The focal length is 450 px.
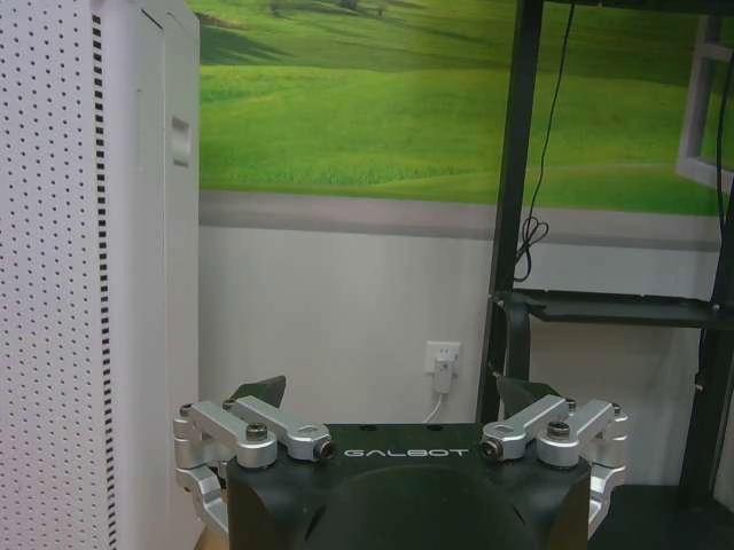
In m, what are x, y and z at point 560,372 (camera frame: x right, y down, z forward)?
(0.484, 0.230, 1.139)

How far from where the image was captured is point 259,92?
3.369 ft

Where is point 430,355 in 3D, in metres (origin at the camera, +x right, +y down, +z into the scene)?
(0.153, 0.183, 1.123)

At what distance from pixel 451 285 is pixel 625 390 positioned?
530 mm

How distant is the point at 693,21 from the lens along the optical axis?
1002mm

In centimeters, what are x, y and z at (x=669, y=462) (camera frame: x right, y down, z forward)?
(79.0, 47.5, 118.0)

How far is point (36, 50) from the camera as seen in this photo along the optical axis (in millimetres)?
520

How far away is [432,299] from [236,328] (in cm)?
48.9

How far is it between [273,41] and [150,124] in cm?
52.0

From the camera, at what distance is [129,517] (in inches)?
25.04

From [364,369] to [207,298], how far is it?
0.426 m

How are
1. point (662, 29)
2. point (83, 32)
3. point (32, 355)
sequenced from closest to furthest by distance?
point (83, 32) → point (32, 355) → point (662, 29)

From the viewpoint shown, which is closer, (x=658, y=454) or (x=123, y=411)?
(x=123, y=411)

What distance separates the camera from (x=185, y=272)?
0.782 meters

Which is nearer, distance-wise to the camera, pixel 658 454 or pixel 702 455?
pixel 702 455

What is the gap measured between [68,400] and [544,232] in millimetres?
989

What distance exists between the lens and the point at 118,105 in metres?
0.548

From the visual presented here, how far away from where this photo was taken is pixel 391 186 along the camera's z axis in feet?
3.487

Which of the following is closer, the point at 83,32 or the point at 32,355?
the point at 83,32

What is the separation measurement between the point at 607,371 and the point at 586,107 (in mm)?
649

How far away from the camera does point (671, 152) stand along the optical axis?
105.1 centimetres

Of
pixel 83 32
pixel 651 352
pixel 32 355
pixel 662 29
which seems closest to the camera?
pixel 83 32

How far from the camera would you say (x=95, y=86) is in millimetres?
532
